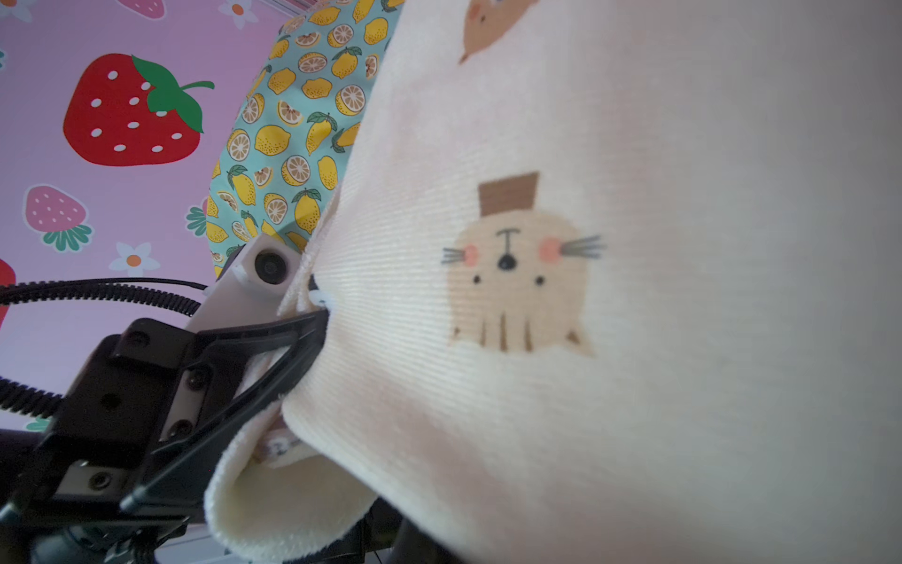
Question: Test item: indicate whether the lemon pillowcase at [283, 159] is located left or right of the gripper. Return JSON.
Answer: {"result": "left"}

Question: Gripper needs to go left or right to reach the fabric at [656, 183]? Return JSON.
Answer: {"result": "right"}

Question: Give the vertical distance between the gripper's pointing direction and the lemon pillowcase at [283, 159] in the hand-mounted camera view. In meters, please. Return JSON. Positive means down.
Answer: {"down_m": -0.047}

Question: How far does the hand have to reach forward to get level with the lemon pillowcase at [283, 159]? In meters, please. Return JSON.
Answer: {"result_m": 0.260}

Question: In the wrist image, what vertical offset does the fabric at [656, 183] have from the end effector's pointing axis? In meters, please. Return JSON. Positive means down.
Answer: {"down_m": -0.078}

